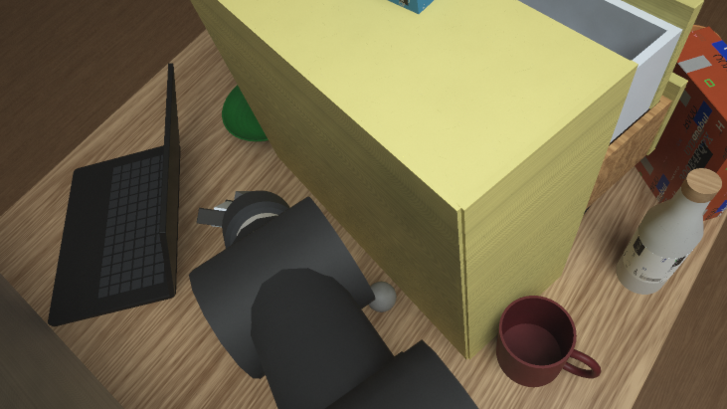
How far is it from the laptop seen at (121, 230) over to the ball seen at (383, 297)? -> The straight-line distance between the laptop seen at (121, 230) and the ball seen at (383, 297) is 48 cm.
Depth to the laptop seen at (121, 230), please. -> Relative to the camera, the laptop seen at (121, 230) sits at a depth of 88 cm.
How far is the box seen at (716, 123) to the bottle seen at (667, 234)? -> distance from the box seen at (716, 123) to the bottle seen at (667, 234) is roughly 14 cm
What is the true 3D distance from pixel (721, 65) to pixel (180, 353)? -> The straight-line distance between pixel (721, 65) and pixel (180, 353) is 80 cm.
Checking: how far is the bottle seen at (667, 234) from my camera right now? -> The bottle seen at (667, 234) is at a depth of 56 cm.
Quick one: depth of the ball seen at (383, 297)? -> The ball seen at (383, 297) appears at a camera distance of 70 cm.
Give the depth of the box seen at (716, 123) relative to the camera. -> The z-distance from the camera to the box seen at (716, 123) is 57 cm.
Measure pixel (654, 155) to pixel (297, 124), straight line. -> The distance separating pixel (654, 155) and pixel (297, 124) is roughly 50 cm.
